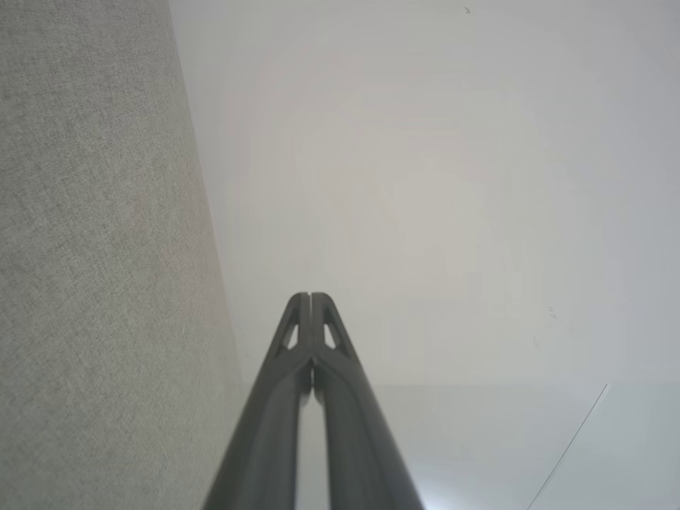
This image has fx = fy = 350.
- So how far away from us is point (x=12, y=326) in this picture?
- around 13.6 centimetres
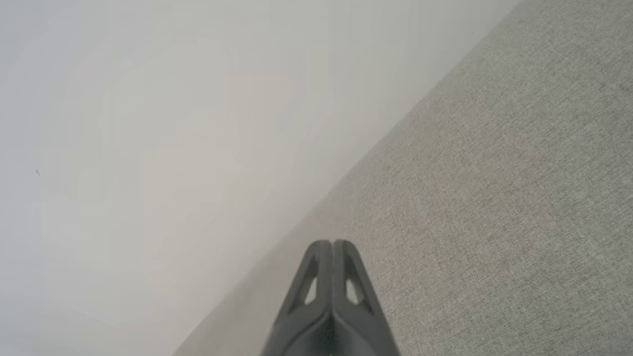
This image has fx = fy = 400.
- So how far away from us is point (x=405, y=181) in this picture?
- around 32.7 centimetres
